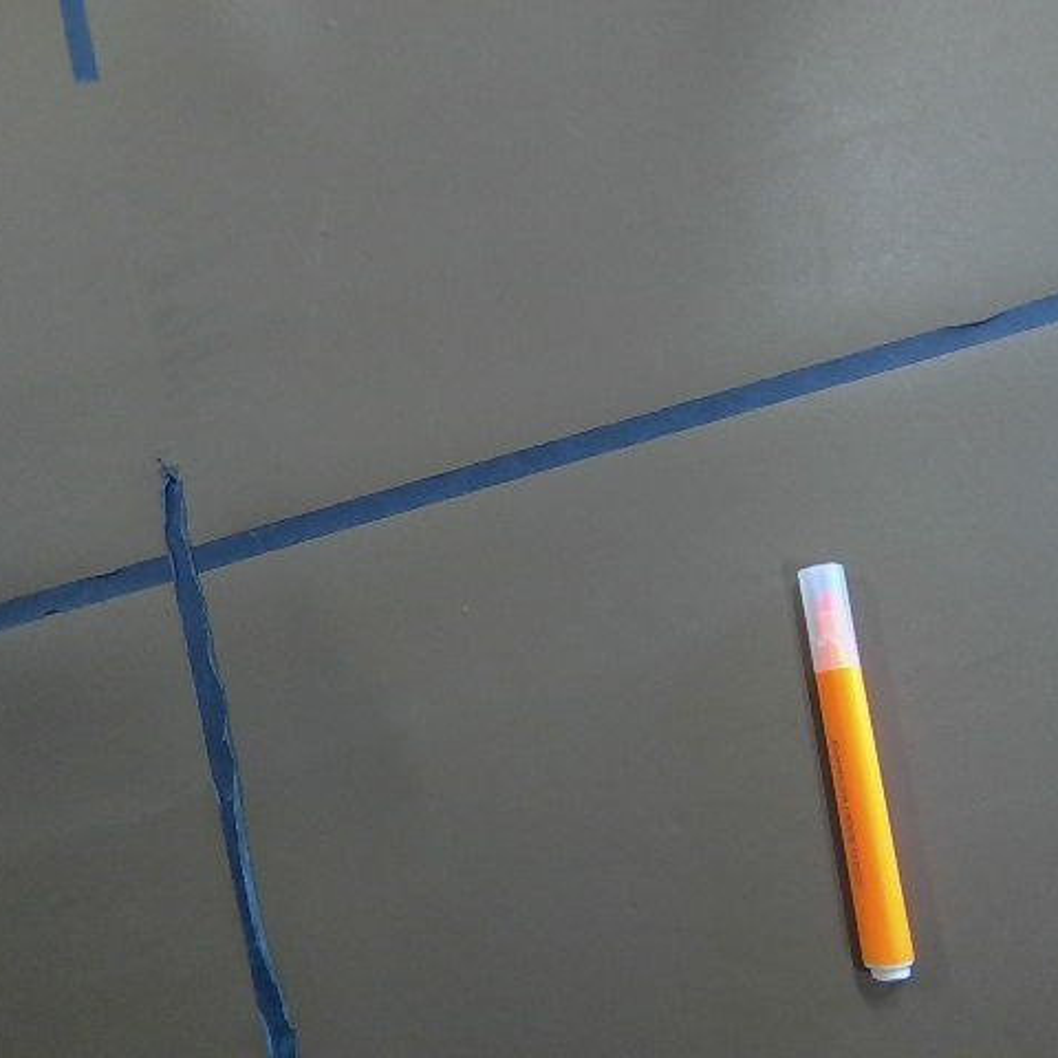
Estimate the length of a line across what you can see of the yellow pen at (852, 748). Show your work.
True span ≈ 13.5 cm
Endpoints: (821, 564), (891, 979)
Span in pixels = √((891 - 821)² + (979 - 564)²) = 421 px
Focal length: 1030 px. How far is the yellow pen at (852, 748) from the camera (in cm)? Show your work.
Distance = focal length × true span / span in pixels = 1030 × 13.5 / 421 = 33.0 cm
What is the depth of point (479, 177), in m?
0.396
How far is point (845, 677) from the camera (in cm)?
34.5
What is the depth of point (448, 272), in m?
0.387
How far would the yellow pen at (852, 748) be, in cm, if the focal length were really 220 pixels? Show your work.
Distance = focal length × true span / span in pixels = 220 × 13.5 / 421 = 7.1 cm
